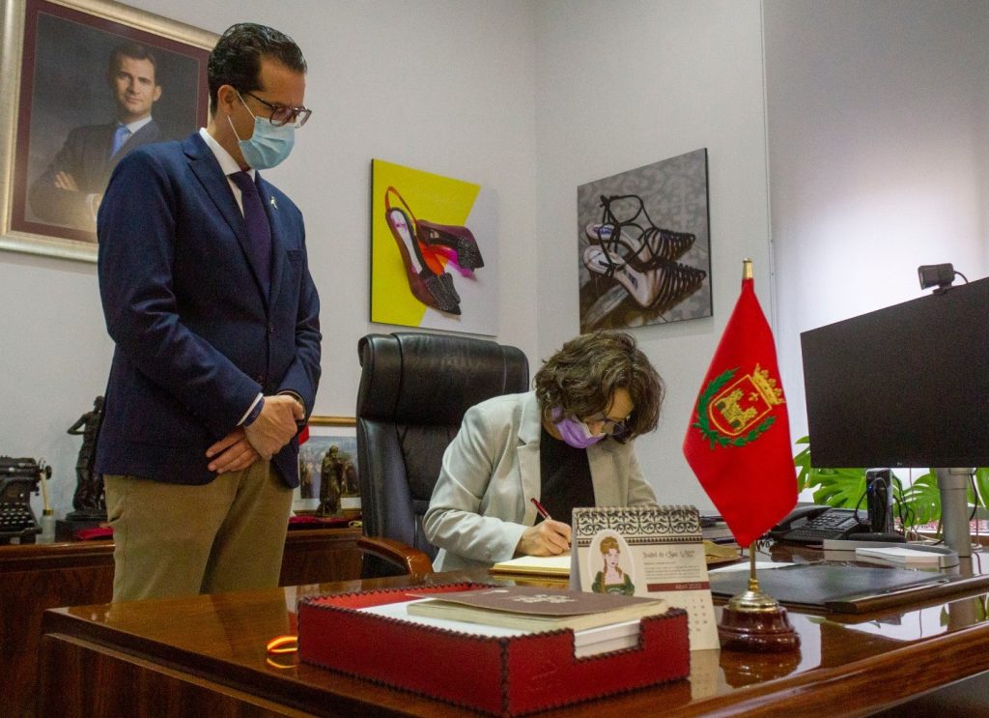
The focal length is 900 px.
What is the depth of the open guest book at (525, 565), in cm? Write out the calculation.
Opposite edges: (491, 567), (570, 567)
Actual size ≈ 12.6 cm
Apparent size = 570 − 491 = 79 px
Distance from the camera = focal length × actual size ÷ apparent size = 900 × 12.6 ÷ 79 = 143.5 cm
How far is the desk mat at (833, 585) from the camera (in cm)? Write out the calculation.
Opposite edges: (711, 575), (961, 593)
Actual size ≈ 32.7 cm
Apparent size = √((961 − 711)² + (593 − 575)²) = 251 px
Distance from the camera = focal length × actual size ÷ apparent size = 900 × 32.7 ÷ 251 = 117.3 cm
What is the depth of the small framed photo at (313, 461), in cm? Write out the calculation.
Opposite edges: (337, 417), (337, 516)
Actual size ≈ 36.3 cm
Apparent size = 516 − 417 = 99 px
Distance from the camera = focal length × actual size ÷ apparent size = 900 × 36.3 ÷ 99 = 330.0 cm
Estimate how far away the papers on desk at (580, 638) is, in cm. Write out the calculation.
Opposite edges: (359, 610), (637, 635)
Actual size ≈ 19.6 cm
Apparent size = √((637 − 359)² + (635 − 610)²) = 279 px
Distance from the camera = focal length × actual size ÷ apparent size = 900 × 19.6 ÷ 279 = 63.2 cm
